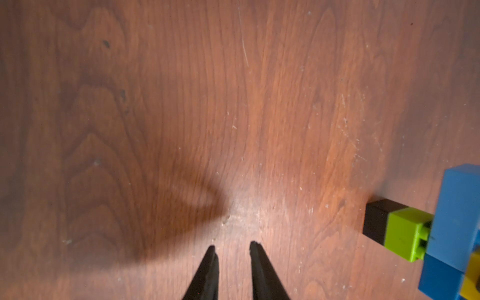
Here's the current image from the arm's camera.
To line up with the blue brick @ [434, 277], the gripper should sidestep right.
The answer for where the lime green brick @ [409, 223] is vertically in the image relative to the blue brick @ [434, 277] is up.
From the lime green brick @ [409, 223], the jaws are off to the left as seen in the photo.
